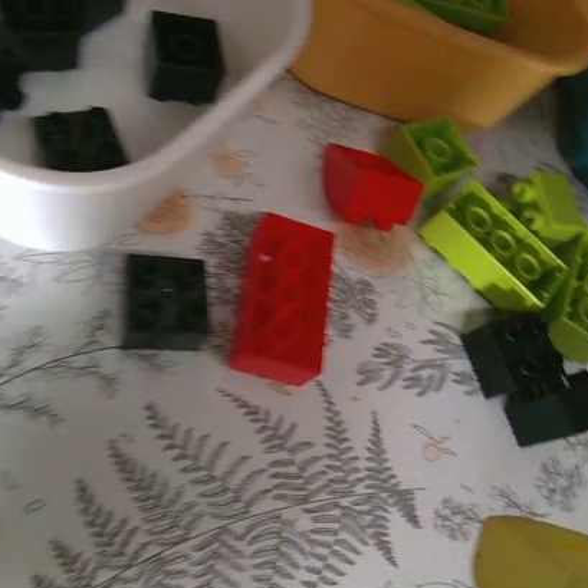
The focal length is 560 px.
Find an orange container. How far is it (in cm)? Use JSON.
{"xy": [381, 56], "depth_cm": 25.5}
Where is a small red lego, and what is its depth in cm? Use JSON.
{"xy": [279, 344], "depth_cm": 21.1}
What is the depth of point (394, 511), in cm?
22.4
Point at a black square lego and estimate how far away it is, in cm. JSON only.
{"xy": [167, 317], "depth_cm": 20.5}
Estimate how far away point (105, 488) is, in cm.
19.7
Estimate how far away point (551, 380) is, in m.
0.242
